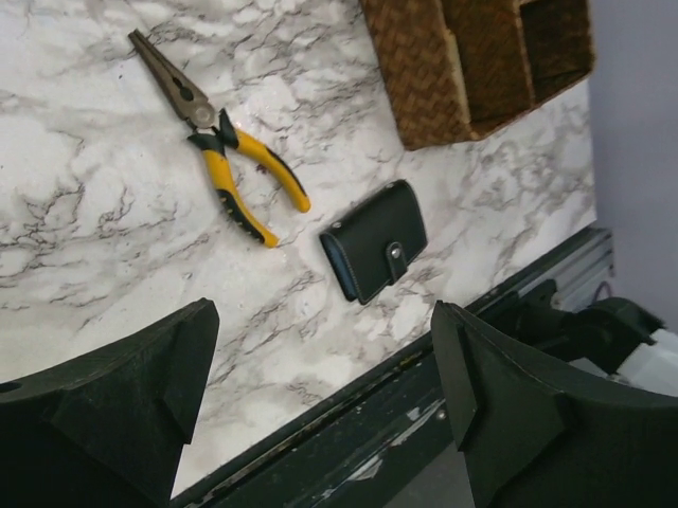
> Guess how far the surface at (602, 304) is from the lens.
roughly 47cm
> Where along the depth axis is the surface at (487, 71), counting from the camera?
roughly 42cm
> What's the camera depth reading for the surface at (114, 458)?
roughly 8cm
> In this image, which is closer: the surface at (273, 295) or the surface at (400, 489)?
the surface at (273, 295)
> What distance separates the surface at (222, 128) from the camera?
roughly 28cm
